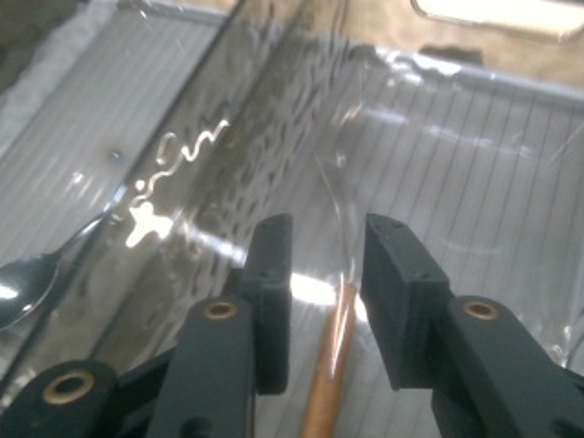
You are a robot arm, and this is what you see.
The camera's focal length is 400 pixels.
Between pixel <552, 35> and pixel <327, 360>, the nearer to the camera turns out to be pixel <327, 360>.
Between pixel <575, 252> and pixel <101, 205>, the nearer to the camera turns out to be pixel <575, 252>.
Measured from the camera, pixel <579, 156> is 0.205 meters away.
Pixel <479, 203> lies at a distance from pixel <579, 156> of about 0.061 meters.
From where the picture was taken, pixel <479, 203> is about 0.200 meters away.
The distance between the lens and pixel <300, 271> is 0.194 meters.
